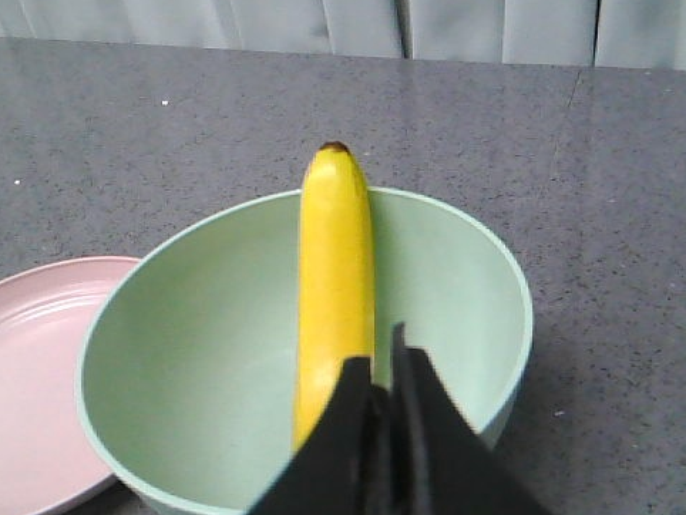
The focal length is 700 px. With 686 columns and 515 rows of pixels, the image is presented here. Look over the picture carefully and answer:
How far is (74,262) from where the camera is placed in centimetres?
48.7

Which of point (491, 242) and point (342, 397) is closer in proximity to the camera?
point (342, 397)

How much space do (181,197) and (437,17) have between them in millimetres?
330

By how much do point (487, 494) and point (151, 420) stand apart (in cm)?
29.0

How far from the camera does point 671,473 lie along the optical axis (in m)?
0.338

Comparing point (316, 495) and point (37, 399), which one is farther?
point (37, 399)

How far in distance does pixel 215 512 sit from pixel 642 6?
595 millimetres

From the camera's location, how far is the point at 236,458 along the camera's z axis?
14.15 inches

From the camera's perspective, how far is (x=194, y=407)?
369 millimetres

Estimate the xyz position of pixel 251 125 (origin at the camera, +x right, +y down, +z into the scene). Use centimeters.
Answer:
(-8.9, -12.7, 67.6)

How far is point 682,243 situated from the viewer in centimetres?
46.2

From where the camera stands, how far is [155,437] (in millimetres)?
336

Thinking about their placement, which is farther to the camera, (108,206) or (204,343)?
(108,206)

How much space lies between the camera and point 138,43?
0.890 m

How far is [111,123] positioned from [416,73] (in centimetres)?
31.6

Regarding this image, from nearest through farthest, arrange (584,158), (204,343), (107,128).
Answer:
1. (204,343)
2. (584,158)
3. (107,128)

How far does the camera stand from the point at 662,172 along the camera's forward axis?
1.734ft

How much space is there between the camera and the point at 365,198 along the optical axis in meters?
0.367

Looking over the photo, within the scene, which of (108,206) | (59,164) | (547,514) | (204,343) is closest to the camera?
(547,514)

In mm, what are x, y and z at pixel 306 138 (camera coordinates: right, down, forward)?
(-34, -110, 642)

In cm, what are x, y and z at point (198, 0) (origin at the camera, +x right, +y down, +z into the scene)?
(-16.8, -29.9, 81.2)

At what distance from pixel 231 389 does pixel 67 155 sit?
38.8cm

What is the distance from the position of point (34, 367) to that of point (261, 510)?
419 millimetres
